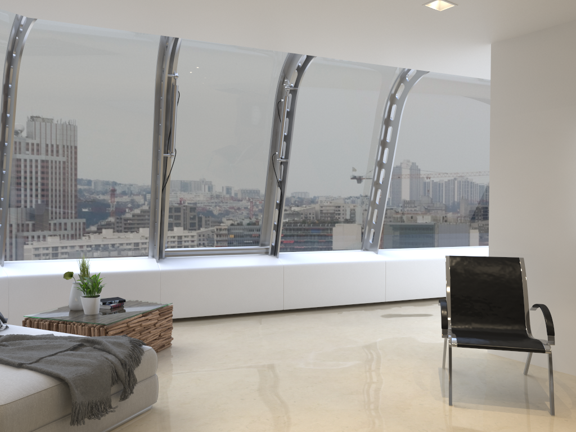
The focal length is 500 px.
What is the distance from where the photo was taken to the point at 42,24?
4.87 meters

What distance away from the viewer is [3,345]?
10.1ft

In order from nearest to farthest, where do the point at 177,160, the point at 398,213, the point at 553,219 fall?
the point at 553,219
the point at 177,160
the point at 398,213

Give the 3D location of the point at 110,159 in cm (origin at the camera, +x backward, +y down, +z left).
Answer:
(-571, -65, 203)

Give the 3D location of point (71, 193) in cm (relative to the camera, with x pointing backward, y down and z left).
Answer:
(-567, -25, 246)

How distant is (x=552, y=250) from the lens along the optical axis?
4.22m

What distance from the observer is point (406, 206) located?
7477mm

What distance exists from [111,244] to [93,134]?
1332mm

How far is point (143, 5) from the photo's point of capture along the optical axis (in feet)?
12.5

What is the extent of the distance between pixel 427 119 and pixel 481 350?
141 inches

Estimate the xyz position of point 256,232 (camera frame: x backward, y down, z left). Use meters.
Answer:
(-6.67, 0.21, 0.43)

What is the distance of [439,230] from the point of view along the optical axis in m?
7.85

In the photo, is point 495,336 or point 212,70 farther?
point 212,70

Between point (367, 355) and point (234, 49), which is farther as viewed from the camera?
point (234, 49)

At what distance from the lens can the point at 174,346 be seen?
4879mm

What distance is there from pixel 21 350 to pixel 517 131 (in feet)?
13.9

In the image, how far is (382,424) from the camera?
314 centimetres

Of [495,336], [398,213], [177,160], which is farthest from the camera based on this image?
[398,213]

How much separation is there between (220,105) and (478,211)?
15.0 feet

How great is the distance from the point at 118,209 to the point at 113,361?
324 cm

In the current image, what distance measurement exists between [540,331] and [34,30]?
216 inches

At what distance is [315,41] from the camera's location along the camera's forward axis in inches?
182

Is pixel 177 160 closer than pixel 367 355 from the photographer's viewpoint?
No
